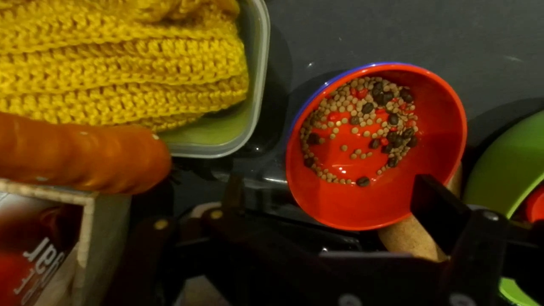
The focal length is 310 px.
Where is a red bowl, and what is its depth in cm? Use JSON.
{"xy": [361, 204], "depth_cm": 28.6}
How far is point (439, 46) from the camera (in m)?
0.251
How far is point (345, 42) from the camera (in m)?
0.246
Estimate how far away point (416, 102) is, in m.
0.255
